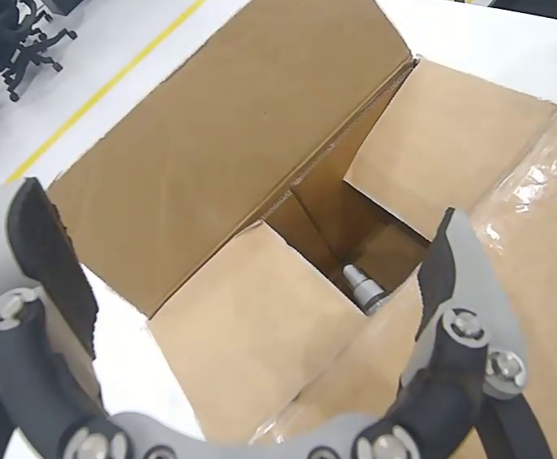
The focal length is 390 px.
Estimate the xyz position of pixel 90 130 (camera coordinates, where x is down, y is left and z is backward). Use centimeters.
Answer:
(-53.2, 101.5, -198.9)

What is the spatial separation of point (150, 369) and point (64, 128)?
6.898ft

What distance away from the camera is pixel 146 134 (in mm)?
286

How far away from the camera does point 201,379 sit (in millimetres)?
254

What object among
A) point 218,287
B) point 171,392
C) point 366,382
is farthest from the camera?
point 171,392

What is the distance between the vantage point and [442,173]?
290mm

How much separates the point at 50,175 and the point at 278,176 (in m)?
2.000

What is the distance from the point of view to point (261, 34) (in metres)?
0.292

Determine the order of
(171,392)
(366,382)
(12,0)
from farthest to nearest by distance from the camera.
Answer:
(12,0), (171,392), (366,382)

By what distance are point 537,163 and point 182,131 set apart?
23.9cm

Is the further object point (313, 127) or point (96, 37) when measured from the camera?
point (96, 37)

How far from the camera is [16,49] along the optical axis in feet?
8.359

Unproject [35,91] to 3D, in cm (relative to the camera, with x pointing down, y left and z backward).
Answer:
(-97.6, 173.1, -253.8)

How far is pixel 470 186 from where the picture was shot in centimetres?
27.6

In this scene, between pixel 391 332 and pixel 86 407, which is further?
pixel 391 332

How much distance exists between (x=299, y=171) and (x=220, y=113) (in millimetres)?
78

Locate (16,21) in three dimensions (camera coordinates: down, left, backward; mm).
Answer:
(-1473, 1861, -2452)

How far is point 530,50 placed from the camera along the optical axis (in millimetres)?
478

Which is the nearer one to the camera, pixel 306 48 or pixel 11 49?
pixel 306 48

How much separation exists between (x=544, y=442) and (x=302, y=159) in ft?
0.849

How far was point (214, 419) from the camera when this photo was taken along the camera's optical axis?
9.41 inches

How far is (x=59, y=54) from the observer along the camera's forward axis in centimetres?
270.4

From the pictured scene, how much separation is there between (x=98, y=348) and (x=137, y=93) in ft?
5.987
